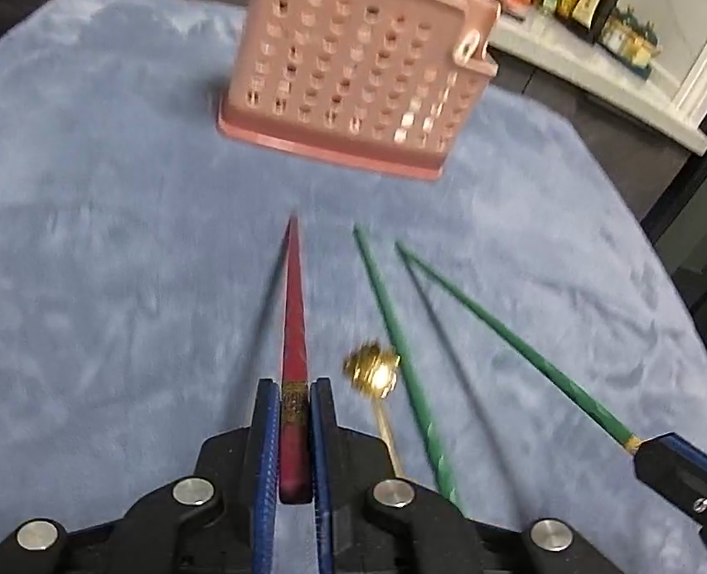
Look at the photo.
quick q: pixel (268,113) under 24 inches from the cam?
Yes
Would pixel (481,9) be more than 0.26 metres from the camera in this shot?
Yes
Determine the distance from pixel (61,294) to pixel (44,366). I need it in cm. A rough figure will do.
Approx. 4 centimetres
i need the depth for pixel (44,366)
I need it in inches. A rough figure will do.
Approx. 8 inches
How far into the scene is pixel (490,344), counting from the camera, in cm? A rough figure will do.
Approx. 31 centimetres
